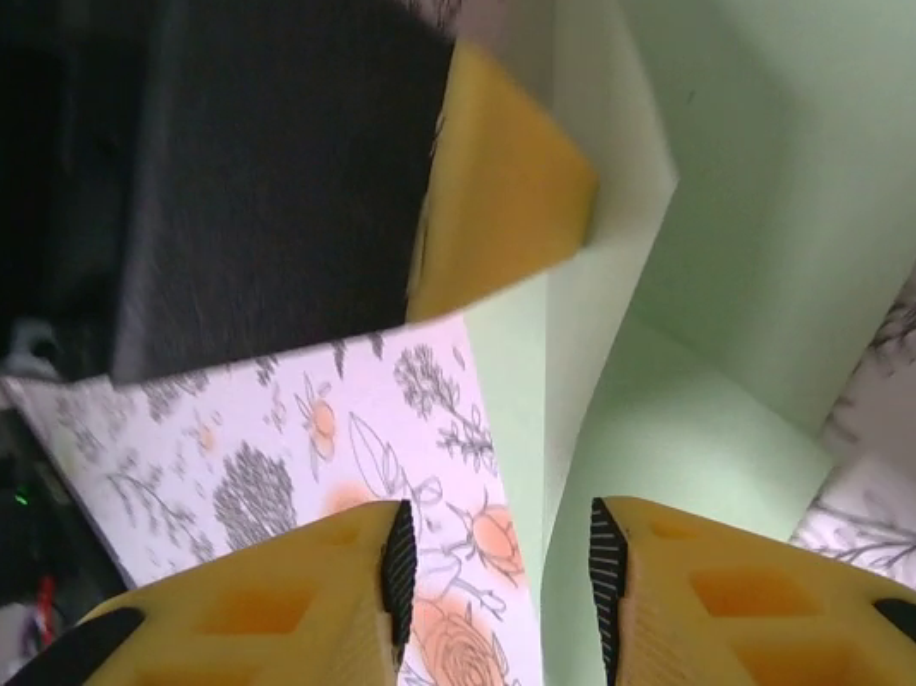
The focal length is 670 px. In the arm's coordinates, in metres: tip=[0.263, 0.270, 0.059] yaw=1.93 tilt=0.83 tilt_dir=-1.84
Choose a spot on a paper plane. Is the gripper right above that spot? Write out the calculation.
Paper plane: at (748, 69)
Where the gripper would land: (665, 457)
Gap right in the picture ≈ 0.018 m
Gap up in the picture ≈ 0.070 m
Picture right, in the arm's axes = (cos(yaw), sin(yaw)) = (cos(1.93), sin(1.93)) = (-0.352, 0.936)
Picture up, in the arm's axes = (-sin(yaw), cos(yaw)) = (-0.936, -0.352)
Move = gap right * picture right + gap up * picture up = 0.018 * (-0.352, 0.936) + 0.070 * (-0.936, -0.352) = (-0.072, -0.008) m
New position = tip + move = (0.263, 0.270) + (-0.072, -0.008) = (0.191, 0.262) m
Distance to move = sqrt((-0.072)^2 + (-0.008)^2) = 0.072 m
Lined up (within 0.02 m)? 0.072 >= 0.02, so no
